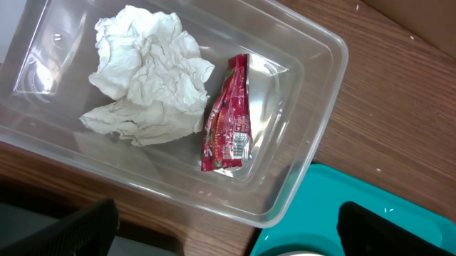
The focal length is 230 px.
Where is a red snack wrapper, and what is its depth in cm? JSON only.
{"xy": [226, 141], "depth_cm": 26.9}
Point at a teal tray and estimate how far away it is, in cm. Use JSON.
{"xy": [304, 232], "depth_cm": 32.5}
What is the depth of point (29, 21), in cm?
25.4
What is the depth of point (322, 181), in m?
0.324
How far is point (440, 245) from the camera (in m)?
0.357
